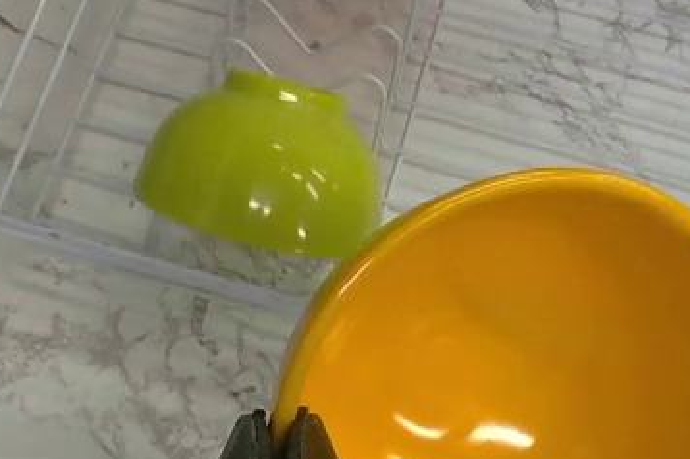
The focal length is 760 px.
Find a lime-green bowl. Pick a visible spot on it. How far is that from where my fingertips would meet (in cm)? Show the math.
Where the fingertips would meet: pixel (282, 430), depth ≈ 14.9 cm
Lime-green bowl: pixel (261, 164), depth ≈ 28.9 cm
Ahead = object depth − fingertip depth = 28.9 − 14.9 = 14.0 cm
Right of the fingertips ≈ -1.0 cm
Down from the fingertips ≈ -8.4 cm
Total distance = √(ahead² + right² + down²) = √(14.0² + (-1.0)² + (-8.4)²) = 16.4 cm
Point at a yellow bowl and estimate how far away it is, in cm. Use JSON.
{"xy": [534, 371], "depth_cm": 18.6}
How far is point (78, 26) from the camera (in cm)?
43.8
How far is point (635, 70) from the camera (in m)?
0.43
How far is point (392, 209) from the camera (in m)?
0.41
